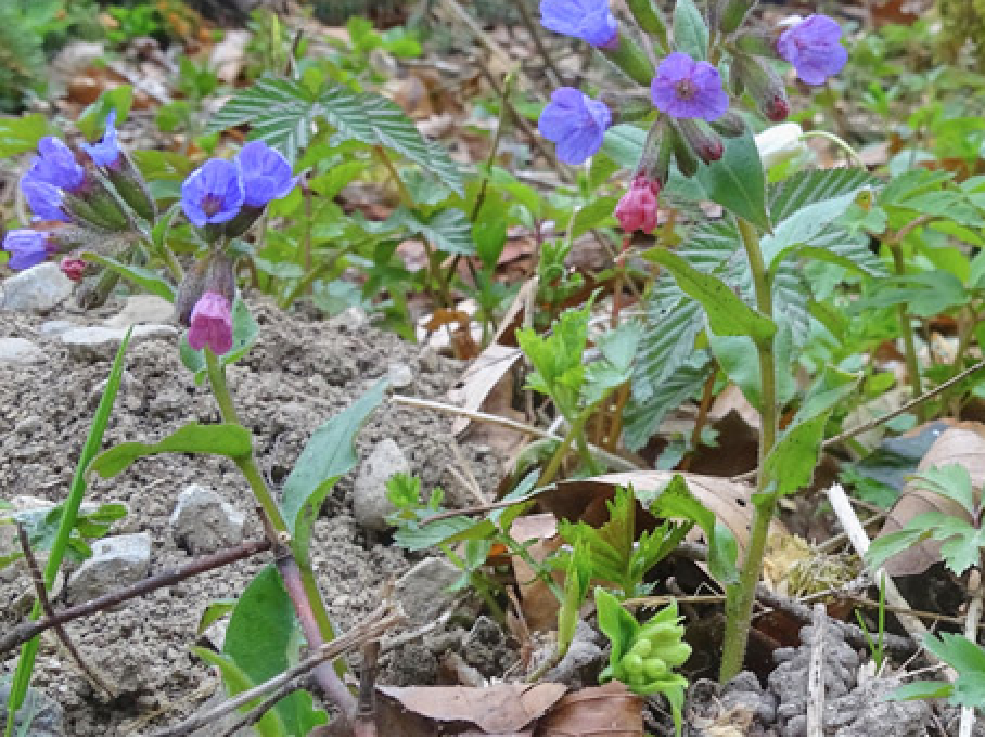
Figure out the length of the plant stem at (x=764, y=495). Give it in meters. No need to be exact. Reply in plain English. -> I'd put the plant stem at (x=764, y=495) at 0.10 meters.
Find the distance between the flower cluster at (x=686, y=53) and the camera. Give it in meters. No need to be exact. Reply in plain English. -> Close to 0.40 meters.
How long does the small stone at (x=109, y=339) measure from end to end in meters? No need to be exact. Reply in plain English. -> Roughly 0.03 meters at its longest.
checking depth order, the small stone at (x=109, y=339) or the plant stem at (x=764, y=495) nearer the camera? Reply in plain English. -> The closer one is the plant stem.
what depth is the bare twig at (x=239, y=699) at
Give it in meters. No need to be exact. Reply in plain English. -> Depth: 0.35 meters.
